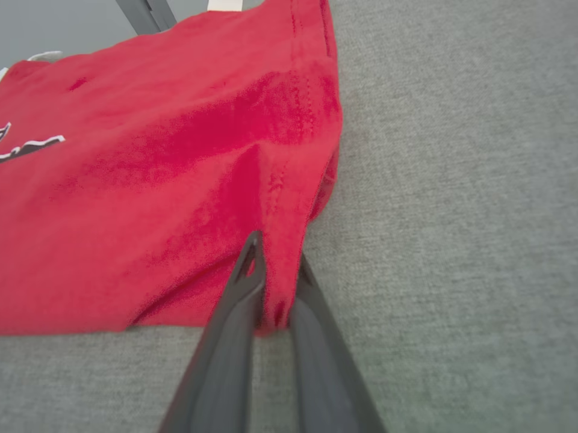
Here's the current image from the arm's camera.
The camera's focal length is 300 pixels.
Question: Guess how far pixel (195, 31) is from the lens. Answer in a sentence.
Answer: Along the camera's viewing axis, pixel (195, 31) is 201 mm out.

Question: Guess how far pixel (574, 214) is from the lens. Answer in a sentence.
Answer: Along the camera's viewing axis, pixel (574, 214) is 98 mm out.

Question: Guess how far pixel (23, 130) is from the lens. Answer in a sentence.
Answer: Along the camera's viewing axis, pixel (23, 130) is 172 mm out.

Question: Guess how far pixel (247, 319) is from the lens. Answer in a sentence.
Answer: Along the camera's viewing axis, pixel (247, 319) is 70 mm out.

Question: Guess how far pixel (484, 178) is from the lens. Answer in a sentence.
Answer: Along the camera's viewing axis, pixel (484, 178) is 108 mm out.

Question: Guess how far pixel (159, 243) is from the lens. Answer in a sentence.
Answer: Along the camera's viewing axis, pixel (159, 243) is 107 mm out.

